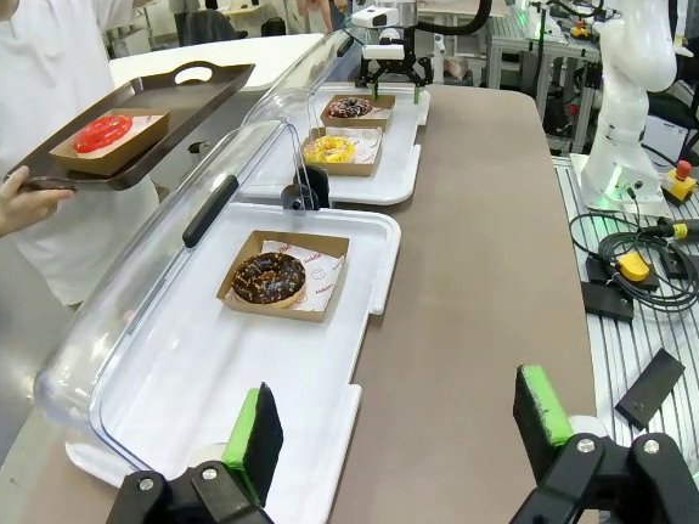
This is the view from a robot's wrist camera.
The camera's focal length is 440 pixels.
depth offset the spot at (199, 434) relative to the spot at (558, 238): -18.7 cm.
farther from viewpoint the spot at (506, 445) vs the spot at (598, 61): The spot at (598, 61).
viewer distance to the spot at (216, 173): 43.3 cm.
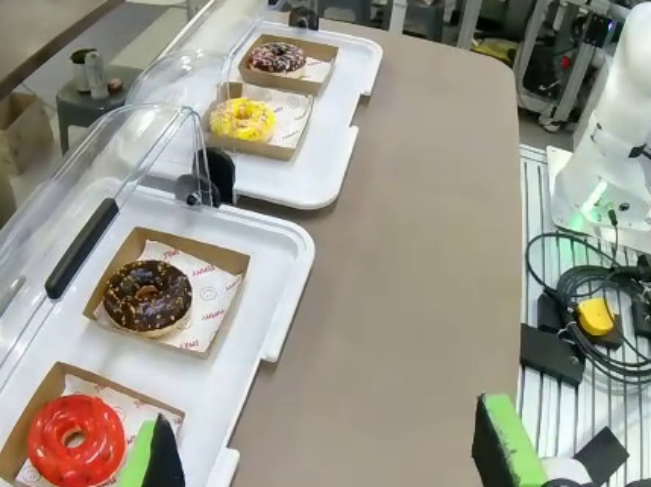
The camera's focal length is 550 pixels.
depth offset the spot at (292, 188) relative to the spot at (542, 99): -187.3 cm.
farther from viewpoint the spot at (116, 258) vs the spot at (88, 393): The spot at (116, 258).
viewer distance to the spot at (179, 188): 61.9 cm.
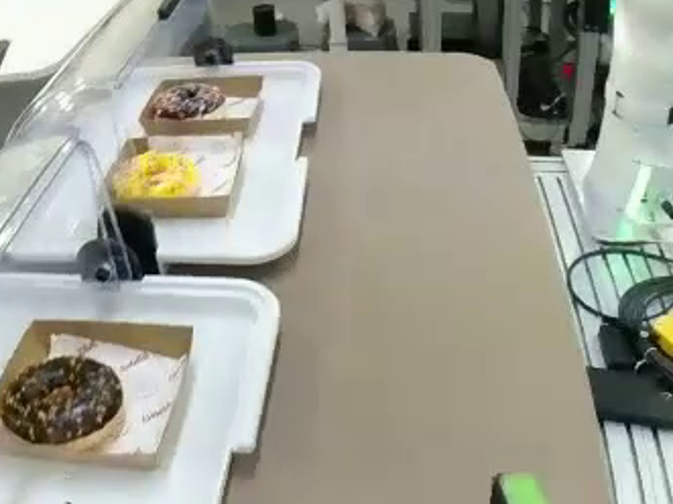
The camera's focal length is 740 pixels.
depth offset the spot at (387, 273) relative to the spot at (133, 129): -21.0 cm.
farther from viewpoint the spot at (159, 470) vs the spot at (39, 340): The spot at (39, 340).
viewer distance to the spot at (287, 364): 57.9 cm.
